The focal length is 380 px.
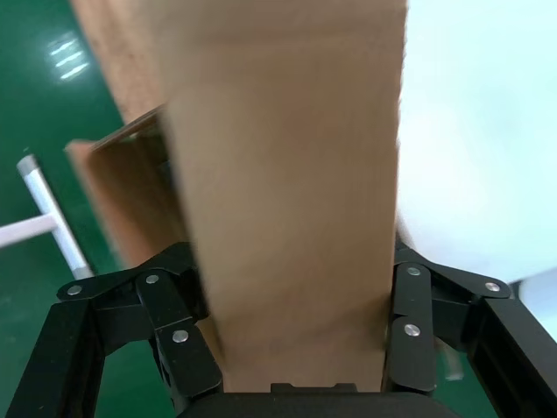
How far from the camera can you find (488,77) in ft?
1.614

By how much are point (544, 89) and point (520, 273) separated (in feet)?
0.822

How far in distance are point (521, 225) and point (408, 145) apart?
194 millimetres

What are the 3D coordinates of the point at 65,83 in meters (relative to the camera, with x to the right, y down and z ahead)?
(-0.323, -0.190, 0.561)

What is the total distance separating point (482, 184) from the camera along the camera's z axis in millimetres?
527

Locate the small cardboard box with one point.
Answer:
(283, 200)

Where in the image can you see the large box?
(121, 200)

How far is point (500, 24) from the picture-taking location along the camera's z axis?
475 mm

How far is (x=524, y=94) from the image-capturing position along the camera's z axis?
1.620ft

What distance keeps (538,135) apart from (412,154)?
0.157 meters

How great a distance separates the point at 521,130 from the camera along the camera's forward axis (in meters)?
0.505

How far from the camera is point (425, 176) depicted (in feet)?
1.741

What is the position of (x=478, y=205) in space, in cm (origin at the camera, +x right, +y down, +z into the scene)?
(27.5, -0.5, 53.5)

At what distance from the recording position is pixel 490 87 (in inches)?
19.49

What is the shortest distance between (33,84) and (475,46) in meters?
0.625

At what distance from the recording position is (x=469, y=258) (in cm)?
55.7
